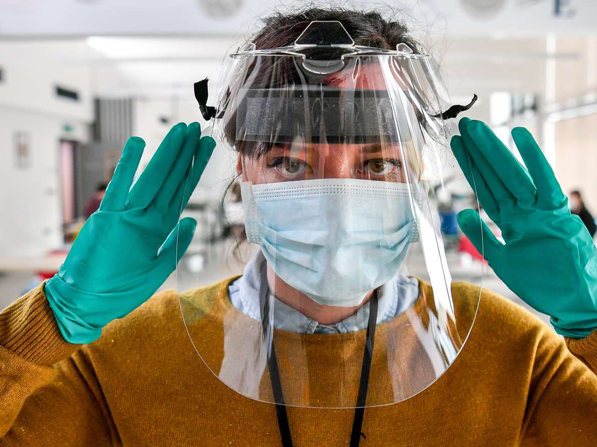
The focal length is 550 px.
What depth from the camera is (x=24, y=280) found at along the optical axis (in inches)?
279

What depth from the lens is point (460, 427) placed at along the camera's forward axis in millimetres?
937

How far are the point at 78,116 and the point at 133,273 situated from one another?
10.8 m

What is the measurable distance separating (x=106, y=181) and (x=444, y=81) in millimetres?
6278

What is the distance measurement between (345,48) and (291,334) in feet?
1.50

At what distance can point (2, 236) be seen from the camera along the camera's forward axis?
8.26m

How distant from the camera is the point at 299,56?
0.85 meters

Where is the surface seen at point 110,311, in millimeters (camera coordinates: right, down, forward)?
(-310, 145, 929)

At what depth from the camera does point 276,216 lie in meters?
0.85

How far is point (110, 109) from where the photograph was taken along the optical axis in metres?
12.3

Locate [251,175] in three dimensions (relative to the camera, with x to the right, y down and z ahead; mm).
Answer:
(-73, -76, 878)

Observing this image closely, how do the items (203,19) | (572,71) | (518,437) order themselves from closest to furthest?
1. (518,437)
2. (203,19)
3. (572,71)

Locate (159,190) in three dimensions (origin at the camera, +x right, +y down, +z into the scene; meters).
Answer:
(-0.24, -0.06, 0.98)

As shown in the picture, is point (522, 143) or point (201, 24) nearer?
point (522, 143)

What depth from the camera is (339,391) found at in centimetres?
85

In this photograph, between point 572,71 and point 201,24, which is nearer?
point 201,24

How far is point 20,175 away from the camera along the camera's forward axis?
8.79 metres

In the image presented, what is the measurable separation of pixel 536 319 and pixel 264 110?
639mm

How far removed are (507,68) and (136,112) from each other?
8.11 metres

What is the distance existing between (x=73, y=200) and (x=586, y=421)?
11754 millimetres

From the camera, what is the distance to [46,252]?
8.53 m

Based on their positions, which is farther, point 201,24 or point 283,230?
point 201,24

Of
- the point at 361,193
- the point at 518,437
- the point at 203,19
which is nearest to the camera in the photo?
the point at 361,193
